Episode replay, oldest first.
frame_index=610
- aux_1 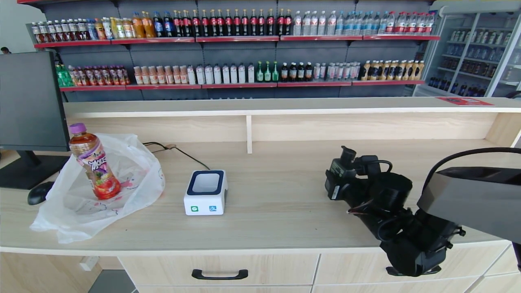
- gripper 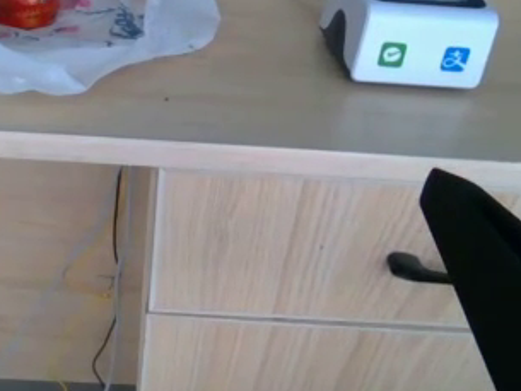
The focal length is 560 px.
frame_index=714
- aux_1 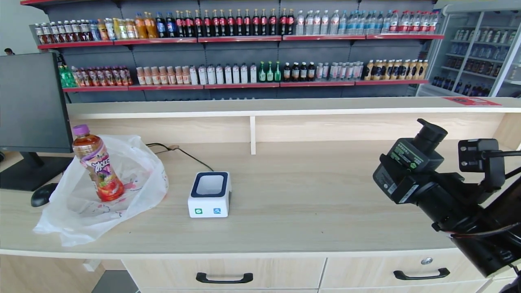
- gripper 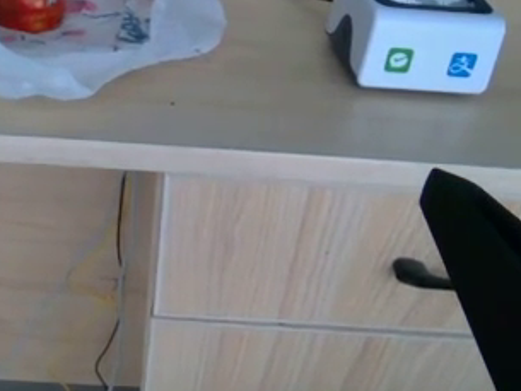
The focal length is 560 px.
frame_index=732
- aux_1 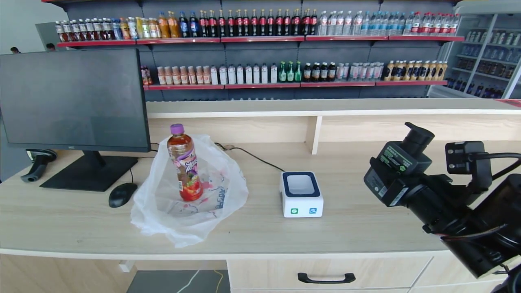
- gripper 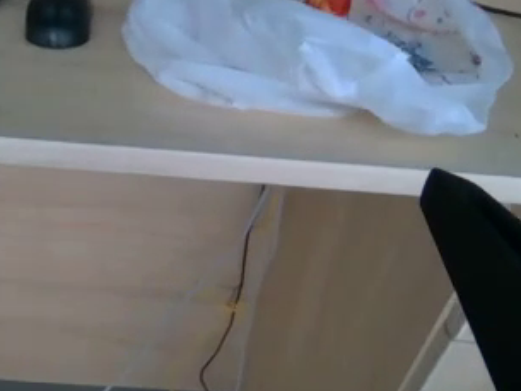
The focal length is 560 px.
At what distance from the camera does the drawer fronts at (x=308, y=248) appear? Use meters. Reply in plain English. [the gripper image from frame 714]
The drawer fronts at (x=308, y=248) is at a depth of 0.381 metres.
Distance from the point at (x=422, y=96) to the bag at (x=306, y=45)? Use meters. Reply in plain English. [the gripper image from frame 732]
The Euclidean distance from the bag at (x=306, y=45) to the point at (x=422, y=96) measures 0.071 metres.
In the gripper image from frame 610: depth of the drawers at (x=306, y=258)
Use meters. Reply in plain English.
The drawers at (x=306, y=258) lies at roughly 0.391 metres from the camera.
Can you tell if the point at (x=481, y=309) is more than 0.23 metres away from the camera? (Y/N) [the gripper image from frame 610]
N
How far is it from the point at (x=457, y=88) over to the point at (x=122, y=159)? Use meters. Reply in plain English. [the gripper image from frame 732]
distance from the point at (x=457, y=88) to the point at (x=122, y=159) is roughly 0.215 metres
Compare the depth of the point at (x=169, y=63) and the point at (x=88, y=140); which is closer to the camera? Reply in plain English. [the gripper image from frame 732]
Comparing the point at (x=169, y=63) and the point at (x=88, y=140), the smaller distance from the camera belongs to the point at (x=88, y=140).
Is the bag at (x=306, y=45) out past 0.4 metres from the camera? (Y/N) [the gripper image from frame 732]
N
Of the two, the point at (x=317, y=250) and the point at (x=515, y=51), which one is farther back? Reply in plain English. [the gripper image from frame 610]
Of the point at (x=317, y=250) and the point at (x=515, y=51), the more distant from the viewpoint is the point at (x=515, y=51).
